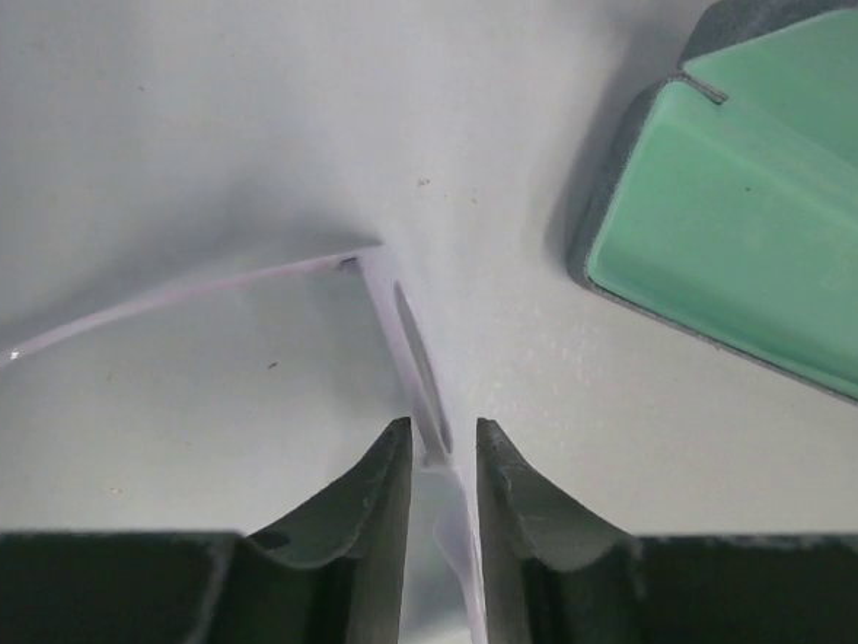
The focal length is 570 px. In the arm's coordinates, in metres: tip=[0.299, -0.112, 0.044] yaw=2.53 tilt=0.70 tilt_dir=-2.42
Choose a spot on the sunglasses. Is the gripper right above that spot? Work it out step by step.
Sunglasses: at (392, 322)
Spot straight below the gripper: (423, 388)
Error right in the image: about -0.009 m
Error up in the image: about 0.022 m
Image right, in the arm's axes = (cos(yaw), sin(yaw)) = (cos(2.53), sin(2.53)) = (-0.819, 0.574)
Image up, in the arm's axes = (-sin(yaw), cos(yaw)) = (-0.574, -0.819)
Move = error right * image right + error up * image up = -0.009 * (-0.819, 0.574) + 0.022 * (-0.574, -0.819) = (-0.005, -0.023) m
Target = tip + move = (0.299, -0.112) + (-0.005, -0.023) = (0.294, -0.135) m
Length of the move = sqrt((-0.005)^2 + (-0.023)^2) = 0.024 m
Lined up (within 0.02 m)? 0.024 >= 0.02, so no
